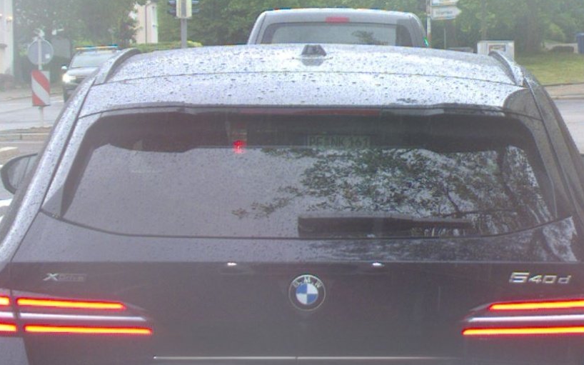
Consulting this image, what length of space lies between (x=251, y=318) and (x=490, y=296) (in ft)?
1.77

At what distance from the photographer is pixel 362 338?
215 inches

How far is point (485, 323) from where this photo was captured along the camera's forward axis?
18.0 ft

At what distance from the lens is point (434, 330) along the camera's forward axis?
5.48 m

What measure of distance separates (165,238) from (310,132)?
404 millimetres

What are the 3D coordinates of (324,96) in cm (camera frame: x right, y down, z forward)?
(7, -19, 547)

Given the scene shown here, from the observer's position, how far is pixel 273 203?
218 inches

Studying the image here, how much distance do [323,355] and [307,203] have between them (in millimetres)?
340

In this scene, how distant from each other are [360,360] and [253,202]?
0.43 m

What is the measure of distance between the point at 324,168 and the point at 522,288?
51 cm

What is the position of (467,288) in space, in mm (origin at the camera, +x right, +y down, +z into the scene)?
(393, 235, 5469)

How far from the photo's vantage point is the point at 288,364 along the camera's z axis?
5.46m

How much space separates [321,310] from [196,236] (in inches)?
12.9

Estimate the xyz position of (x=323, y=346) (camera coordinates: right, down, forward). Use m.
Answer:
(0.07, 0.36, 5.47)

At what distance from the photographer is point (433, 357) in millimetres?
5499

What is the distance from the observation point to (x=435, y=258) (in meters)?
5.50

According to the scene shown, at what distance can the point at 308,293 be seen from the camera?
18.0 ft

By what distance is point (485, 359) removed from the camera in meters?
5.50
